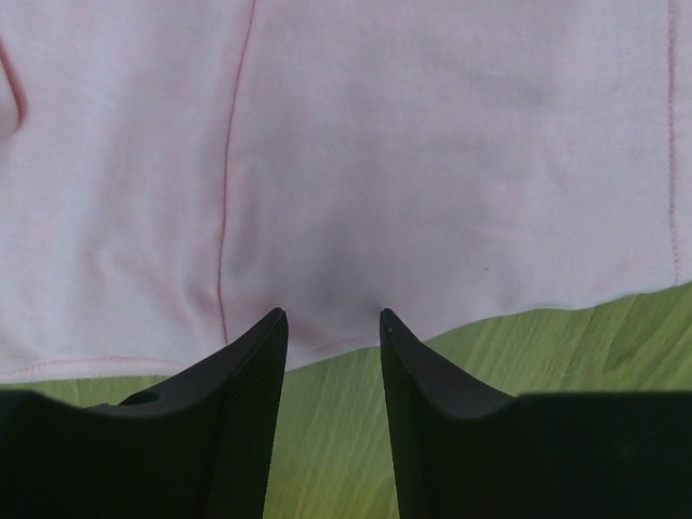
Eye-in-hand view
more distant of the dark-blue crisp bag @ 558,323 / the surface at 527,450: No dark-blue crisp bag in view
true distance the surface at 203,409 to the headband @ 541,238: Headband not found
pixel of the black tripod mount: Black tripod mount not found
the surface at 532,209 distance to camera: 14.3 centimeters
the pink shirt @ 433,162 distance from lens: 13.7 centimeters
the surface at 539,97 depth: 12.7 centimeters
